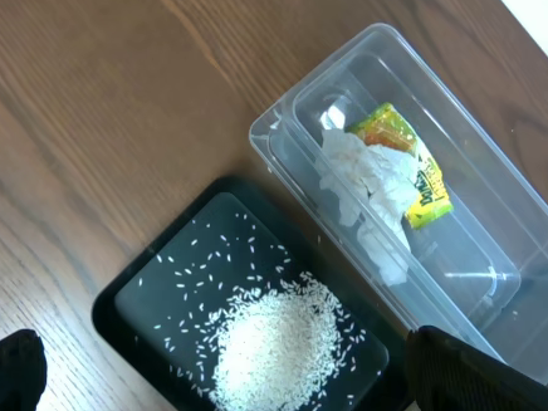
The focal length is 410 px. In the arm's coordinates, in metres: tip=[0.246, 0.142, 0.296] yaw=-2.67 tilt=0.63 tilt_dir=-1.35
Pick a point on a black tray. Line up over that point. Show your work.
Black tray: at (140, 304)
Where the gripper would land: (164, 286)
Offset right in the picture ≈ -0.022 m
Offset up in the picture ≈ -0.017 m
Picture right, in the arm's axes = (cos(yaw), sin(yaw)) = (cos(-2.67), sin(-2.67)) = (-0.891, -0.454)
Picture up, in the arm's axes = (-sin(yaw), cos(yaw)) = (0.454, -0.891)
Move = offset right × picture right + offset up × picture up = -0.022 × (-0.891, -0.454) + (-0.017) × (0.454, -0.891) = (0.012, 0.025) m
Target = tip + move = (0.246, 0.142) + (0.012, 0.025) = (0.258, 0.167) m
Length of the move = √(0.012² + 0.025²) = 0.028 m
Lined up before the move (within 0.02 m)? 0.028 ≥ 0.02, so no
